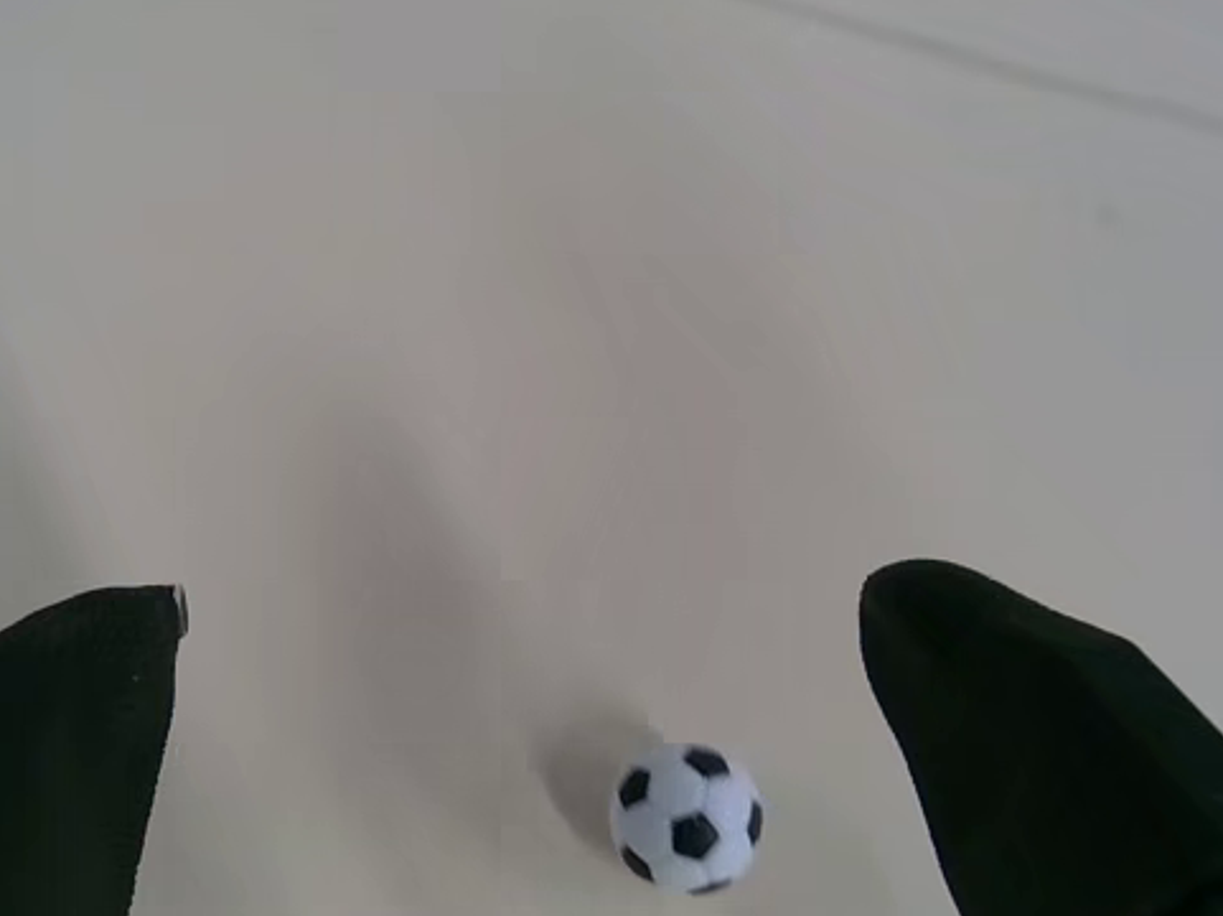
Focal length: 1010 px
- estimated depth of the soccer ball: 0.150 metres.
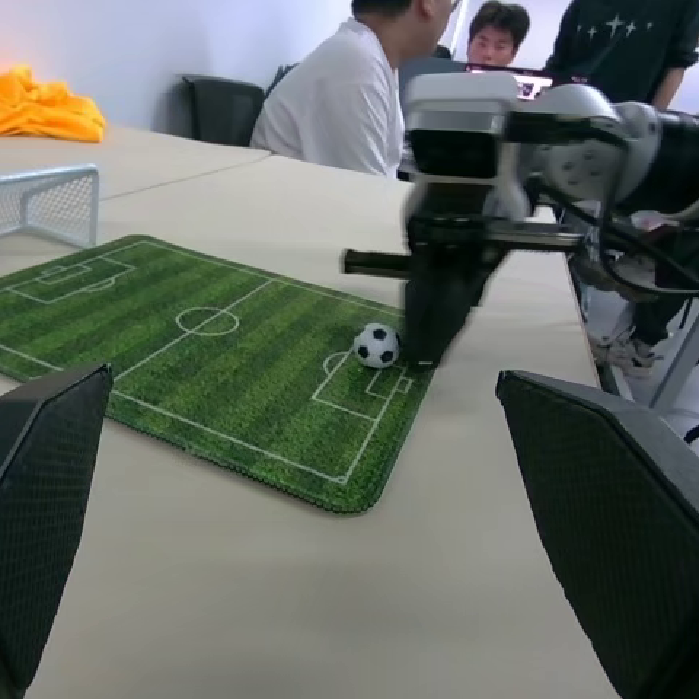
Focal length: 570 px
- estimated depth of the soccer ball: 0.280 metres.
